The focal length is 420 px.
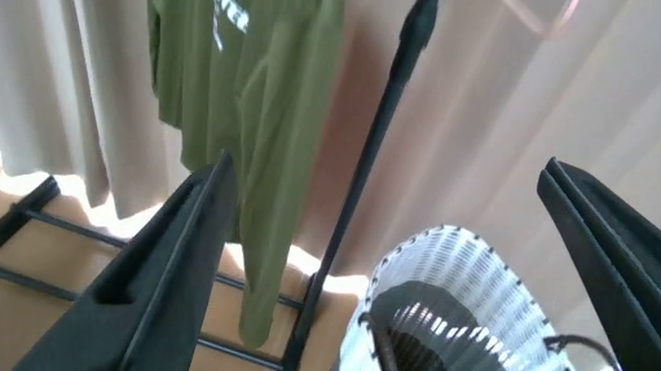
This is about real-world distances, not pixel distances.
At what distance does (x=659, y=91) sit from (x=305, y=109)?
1.855 feet

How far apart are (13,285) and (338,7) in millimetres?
1074

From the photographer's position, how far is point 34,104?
99.5 centimetres

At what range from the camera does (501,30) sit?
597mm

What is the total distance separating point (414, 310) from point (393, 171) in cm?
31.6

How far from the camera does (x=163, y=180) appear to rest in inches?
42.82

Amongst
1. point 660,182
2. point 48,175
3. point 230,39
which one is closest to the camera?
point 230,39

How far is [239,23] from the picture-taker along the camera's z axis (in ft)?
1.471

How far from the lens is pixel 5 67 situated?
3.035 feet

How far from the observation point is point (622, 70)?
23.08 inches

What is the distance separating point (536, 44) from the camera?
591 millimetres

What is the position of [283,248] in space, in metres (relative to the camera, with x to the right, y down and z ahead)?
(-0.055, 0.077, 0.505)

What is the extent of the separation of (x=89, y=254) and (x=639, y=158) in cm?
123.7

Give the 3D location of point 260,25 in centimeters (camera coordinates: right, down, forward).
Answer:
(-6.5, -15.1, 40.3)

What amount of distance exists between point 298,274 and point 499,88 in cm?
73.6

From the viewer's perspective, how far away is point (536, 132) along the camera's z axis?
684mm

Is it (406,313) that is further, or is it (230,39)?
(406,313)

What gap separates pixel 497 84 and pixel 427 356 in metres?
0.614

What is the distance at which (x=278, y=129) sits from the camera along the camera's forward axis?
41.2 centimetres

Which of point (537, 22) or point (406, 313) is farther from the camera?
point (406, 313)

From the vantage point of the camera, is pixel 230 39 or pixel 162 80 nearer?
pixel 230 39

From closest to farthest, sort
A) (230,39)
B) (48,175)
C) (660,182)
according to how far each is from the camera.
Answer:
(230,39), (660,182), (48,175)

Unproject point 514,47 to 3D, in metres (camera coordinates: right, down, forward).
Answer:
(0.272, -0.205, 0.603)
